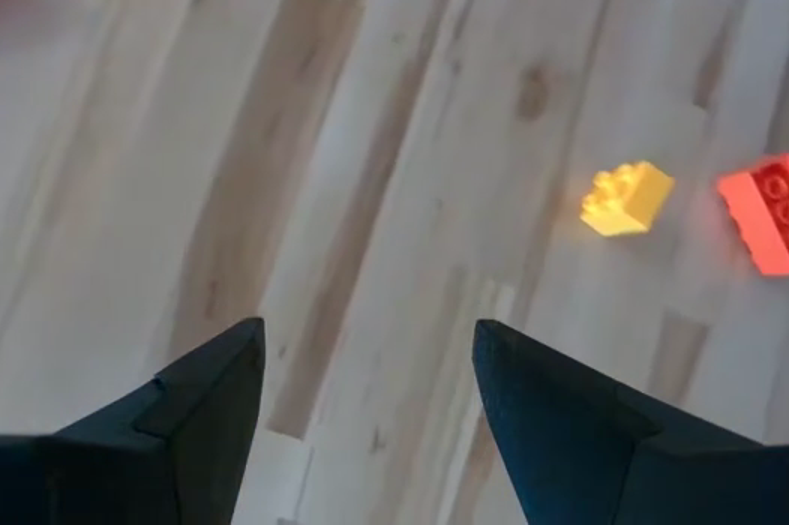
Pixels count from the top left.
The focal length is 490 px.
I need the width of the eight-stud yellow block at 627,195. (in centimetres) 3.7 centimetres
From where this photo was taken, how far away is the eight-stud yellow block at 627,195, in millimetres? 251 millimetres
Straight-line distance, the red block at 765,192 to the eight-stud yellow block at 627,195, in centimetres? 9.6 centimetres
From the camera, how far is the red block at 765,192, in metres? 0.274 metres
